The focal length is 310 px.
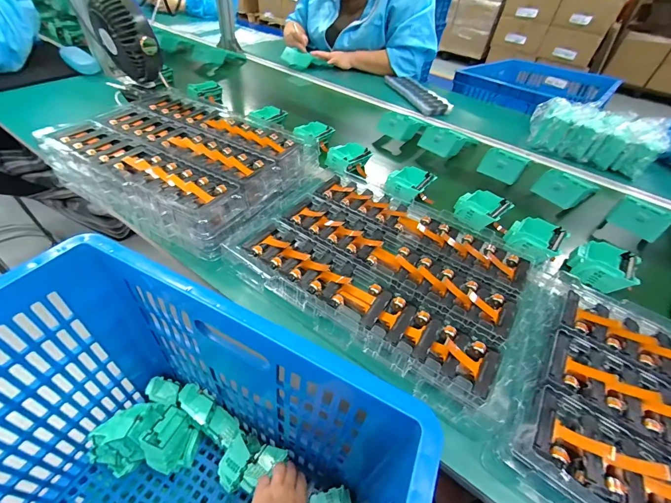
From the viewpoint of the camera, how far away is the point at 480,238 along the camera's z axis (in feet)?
1.60

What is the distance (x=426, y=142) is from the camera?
0.74 m

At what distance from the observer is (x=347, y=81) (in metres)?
1.19

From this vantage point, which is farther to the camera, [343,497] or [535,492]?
[343,497]

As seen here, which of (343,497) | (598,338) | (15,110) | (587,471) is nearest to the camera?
(587,471)

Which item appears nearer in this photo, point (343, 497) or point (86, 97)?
point (343, 497)

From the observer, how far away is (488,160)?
2.248 feet

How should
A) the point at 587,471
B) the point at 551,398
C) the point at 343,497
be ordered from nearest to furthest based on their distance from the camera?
the point at 587,471 < the point at 551,398 < the point at 343,497

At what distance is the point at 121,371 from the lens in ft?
1.74

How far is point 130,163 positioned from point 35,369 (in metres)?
0.30

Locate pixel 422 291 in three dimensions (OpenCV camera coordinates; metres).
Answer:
(0.111, 0.051, 0.399)

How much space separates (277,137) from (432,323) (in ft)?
1.36

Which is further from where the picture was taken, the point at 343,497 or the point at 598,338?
the point at 343,497

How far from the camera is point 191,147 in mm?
520

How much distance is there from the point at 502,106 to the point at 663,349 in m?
1.11

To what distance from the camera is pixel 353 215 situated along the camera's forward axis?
492mm

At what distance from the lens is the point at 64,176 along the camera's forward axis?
1.737 ft

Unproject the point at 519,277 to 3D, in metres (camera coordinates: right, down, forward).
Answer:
(0.251, 0.035, 0.426)

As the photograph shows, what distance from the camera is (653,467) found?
0.27 m

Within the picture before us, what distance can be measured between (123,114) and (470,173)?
0.72 m

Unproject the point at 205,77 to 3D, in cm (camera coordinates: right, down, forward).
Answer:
(-44.6, -59.8, 106.9)

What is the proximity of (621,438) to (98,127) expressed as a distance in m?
0.83

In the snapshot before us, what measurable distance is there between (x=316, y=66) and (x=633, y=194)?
3.479ft
